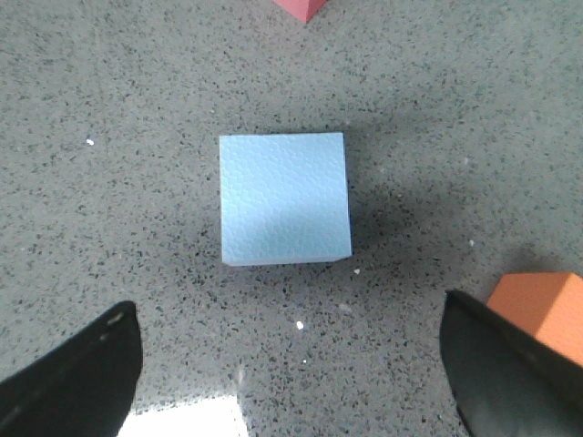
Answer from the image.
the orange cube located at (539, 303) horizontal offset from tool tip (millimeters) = right by 115
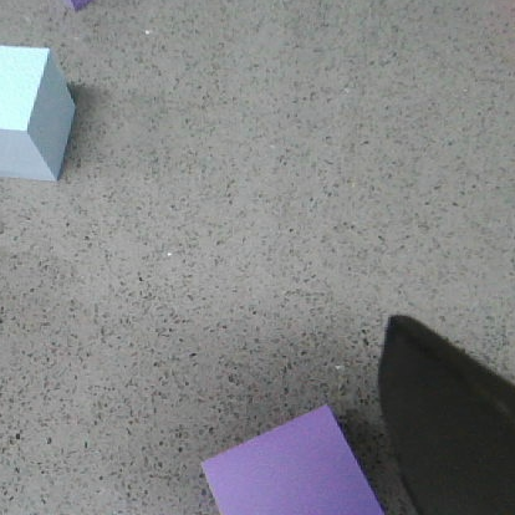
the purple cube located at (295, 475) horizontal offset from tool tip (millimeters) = right by 46
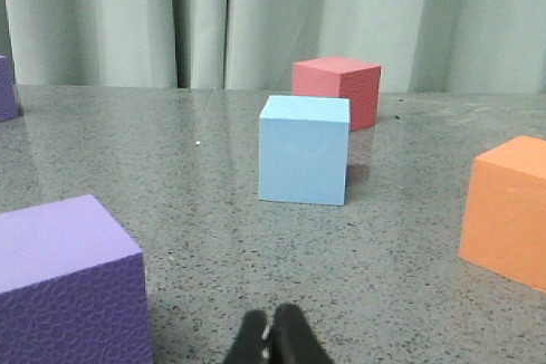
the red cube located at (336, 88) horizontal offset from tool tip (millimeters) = right by 56
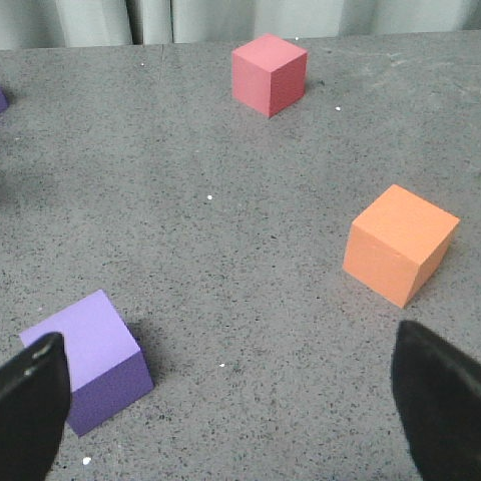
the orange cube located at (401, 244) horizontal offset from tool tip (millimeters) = right by 125
